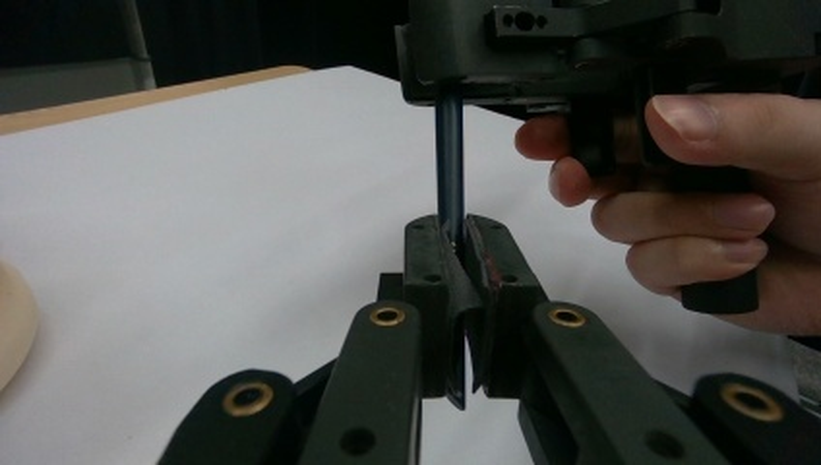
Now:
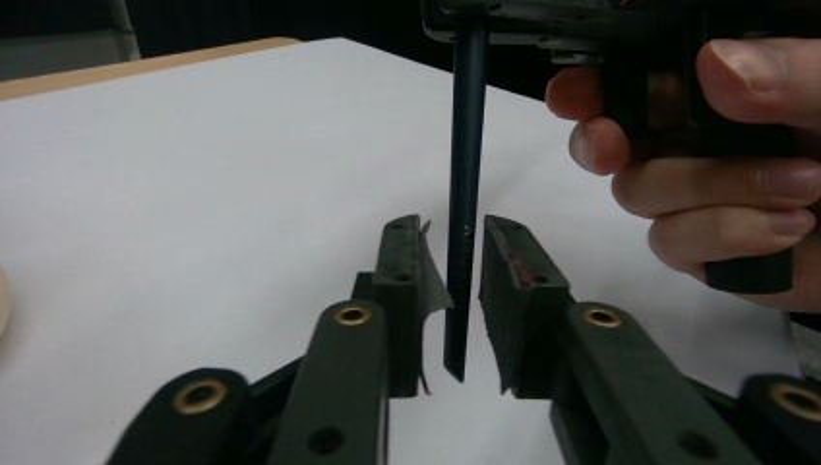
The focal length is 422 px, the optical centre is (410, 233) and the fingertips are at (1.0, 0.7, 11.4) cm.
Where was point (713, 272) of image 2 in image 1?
[687, 294]
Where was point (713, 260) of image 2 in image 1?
[680, 284]
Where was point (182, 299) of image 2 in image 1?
[196, 316]
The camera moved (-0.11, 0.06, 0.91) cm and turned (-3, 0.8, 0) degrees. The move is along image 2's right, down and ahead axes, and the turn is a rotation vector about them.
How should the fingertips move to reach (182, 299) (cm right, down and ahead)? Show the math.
In image 1: (196, 316)
Lens distortion: small
Corrected for the turn = (196, 316) rotated by (3, -0.8, 0) degrees = (190, 294)
Disparity in x = 190 − 182 = 8 px, too small to triangulate
Estimated depth ≈ 18.1 cm
Right of the camera = (x − centre x) × depth ÷ focal length = (182 − 410) × 18.1 ÷ 422 = -9.8 cm
Down from the camera = (y − centre y) × depth ÷ focal length = (299 − 233) × 18.1 ÷ 422 = 2.8 cm
Offset = (right, down, depth) − fingertips = (-9.8, 2.8, 18.1) − (1.0, 0.7, 11.4) = (-10.8, 2.1, 6.7) cm
Would closing now pinch that exact spot? no
